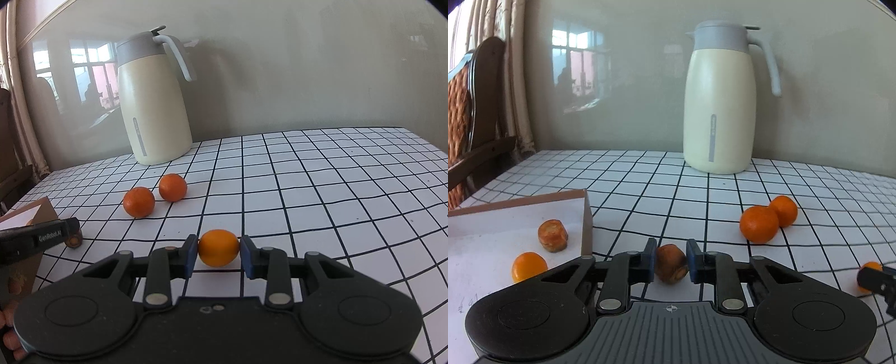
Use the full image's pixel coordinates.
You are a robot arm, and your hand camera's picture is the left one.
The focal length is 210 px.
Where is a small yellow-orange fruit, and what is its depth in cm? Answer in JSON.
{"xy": [218, 248], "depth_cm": 12.9}
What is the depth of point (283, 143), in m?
0.392
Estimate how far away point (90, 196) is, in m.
0.343
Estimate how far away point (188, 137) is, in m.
0.423
